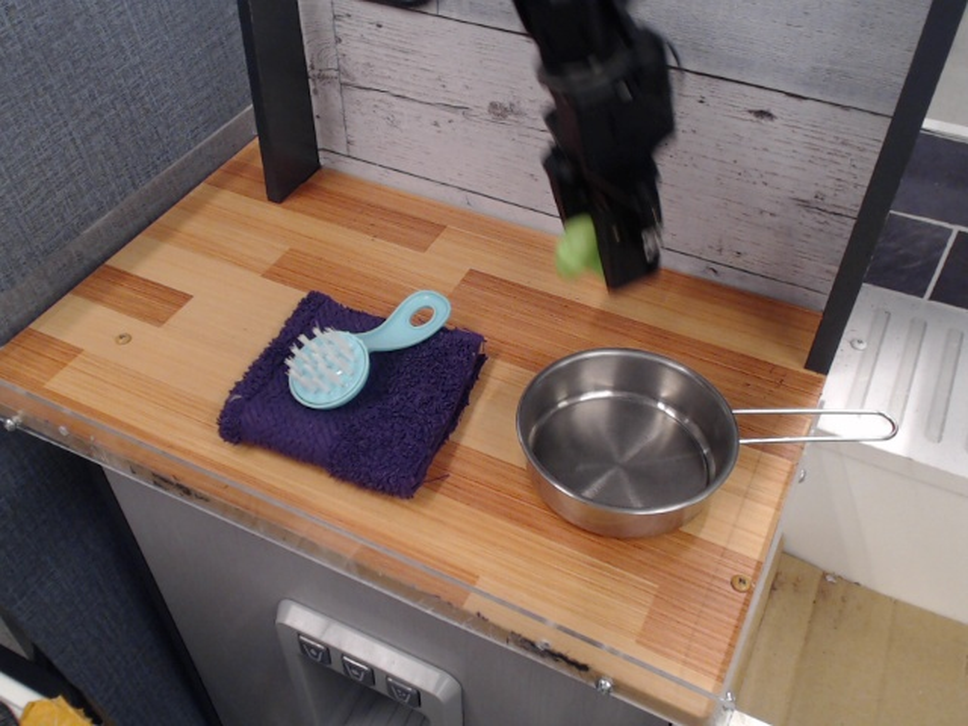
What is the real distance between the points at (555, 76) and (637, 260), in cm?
10.0
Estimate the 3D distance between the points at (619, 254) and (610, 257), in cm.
0.6
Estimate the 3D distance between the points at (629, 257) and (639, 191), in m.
0.053
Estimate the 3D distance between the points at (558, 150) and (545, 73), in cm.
7.0
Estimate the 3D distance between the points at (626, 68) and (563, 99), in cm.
3.1
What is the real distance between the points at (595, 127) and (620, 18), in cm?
4.7
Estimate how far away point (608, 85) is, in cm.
40.0
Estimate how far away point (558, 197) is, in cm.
47.2
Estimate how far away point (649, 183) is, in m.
0.399
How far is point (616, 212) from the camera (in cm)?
41.4
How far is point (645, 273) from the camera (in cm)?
45.3
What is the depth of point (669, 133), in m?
0.425
